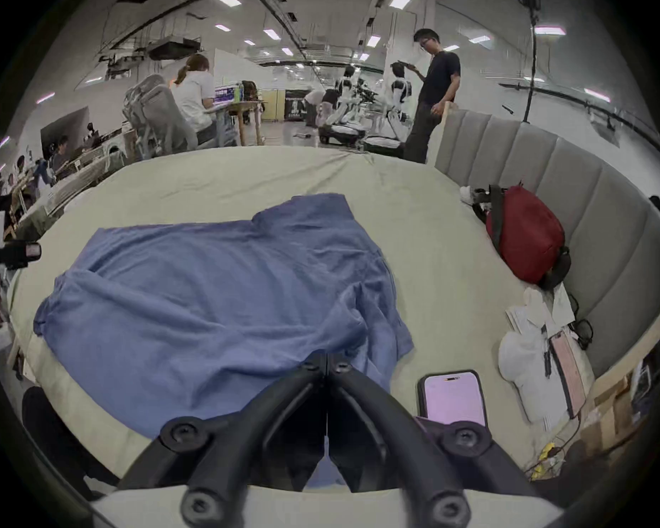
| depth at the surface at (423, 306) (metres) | 0.248 |
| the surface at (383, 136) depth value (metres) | 2.628 |
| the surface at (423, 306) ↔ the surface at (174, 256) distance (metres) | 0.363 |
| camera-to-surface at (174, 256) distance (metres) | 0.245 |
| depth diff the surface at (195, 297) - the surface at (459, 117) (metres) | -0.416 |
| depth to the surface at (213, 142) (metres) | 1.136 |
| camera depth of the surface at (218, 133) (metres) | 1.138 |
